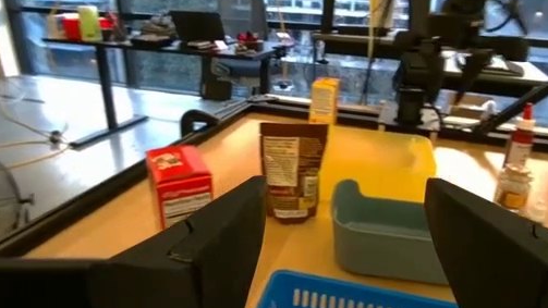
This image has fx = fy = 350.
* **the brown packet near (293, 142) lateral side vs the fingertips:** left
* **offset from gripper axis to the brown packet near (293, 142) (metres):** left by 0.03, then down by 0.09
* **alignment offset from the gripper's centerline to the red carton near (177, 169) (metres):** left by 0.12, then down by 0.07
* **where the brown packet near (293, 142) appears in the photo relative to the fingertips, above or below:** above
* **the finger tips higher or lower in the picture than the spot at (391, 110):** lower
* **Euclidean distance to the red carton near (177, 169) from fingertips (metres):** 0.21
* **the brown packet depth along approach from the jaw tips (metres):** 0.28
